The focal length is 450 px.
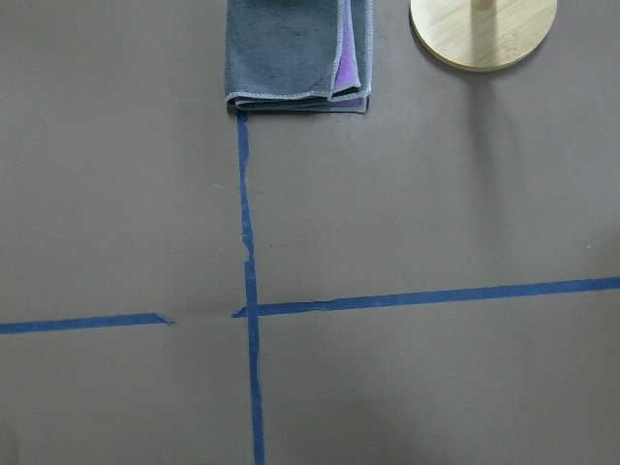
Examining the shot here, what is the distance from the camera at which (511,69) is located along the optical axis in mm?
406

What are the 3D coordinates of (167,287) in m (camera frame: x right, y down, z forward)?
(-0.133, 0.052, 0.414)

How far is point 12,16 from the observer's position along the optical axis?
0.46 meters

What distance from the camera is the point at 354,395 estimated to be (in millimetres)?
391

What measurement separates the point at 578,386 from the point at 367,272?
0.20m

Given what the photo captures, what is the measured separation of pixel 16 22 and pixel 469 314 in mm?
526

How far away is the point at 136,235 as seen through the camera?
16.60 inches

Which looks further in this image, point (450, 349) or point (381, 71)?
point (381, 71)

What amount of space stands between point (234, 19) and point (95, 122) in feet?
0.55

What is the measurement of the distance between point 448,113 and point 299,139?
0.14 metres

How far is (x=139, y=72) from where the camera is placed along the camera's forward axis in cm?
43.7

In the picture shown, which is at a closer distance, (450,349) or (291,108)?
(450,349)

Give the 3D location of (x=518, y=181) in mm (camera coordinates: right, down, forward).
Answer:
(183, -44, 396)

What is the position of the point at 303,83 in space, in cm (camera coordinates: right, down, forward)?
(-0.7, -13.3, 40.4)

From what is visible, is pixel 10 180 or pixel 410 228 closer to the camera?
pixel 410 228

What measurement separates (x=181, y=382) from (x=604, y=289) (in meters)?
0.38

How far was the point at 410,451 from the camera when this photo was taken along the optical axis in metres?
0.38

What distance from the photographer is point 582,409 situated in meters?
0.37

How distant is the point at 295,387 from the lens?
1.298 ft

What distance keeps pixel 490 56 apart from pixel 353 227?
0.634ft

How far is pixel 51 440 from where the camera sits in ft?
1.34
